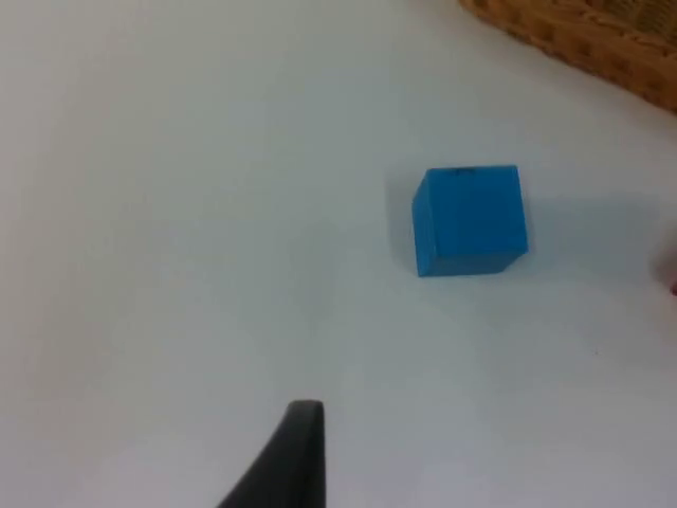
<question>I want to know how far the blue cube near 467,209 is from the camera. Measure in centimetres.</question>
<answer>approx. 34.4 cm</answer>
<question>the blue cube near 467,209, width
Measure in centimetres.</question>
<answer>approx. 6.2 cm</answer>
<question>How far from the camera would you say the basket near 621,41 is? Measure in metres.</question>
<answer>approx. 0.362 m</answer>
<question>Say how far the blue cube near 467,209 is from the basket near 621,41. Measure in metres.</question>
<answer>approx. 0.130 m</answer>
